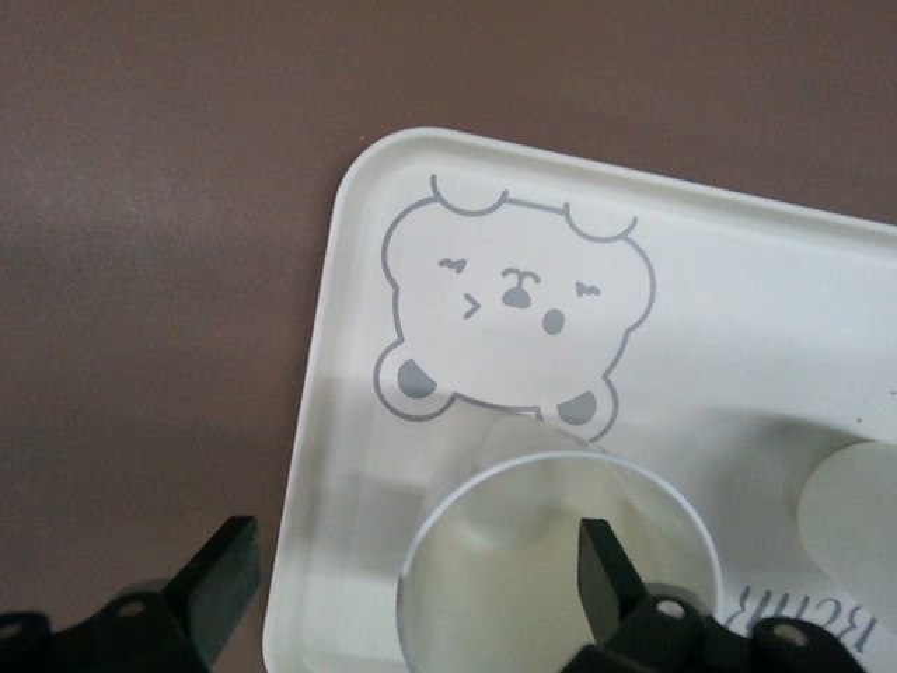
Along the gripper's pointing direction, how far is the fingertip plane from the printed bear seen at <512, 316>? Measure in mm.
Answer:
46
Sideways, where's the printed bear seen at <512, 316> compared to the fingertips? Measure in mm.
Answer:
right 32
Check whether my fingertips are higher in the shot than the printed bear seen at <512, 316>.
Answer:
no
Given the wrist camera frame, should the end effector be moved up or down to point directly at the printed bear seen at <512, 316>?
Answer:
up
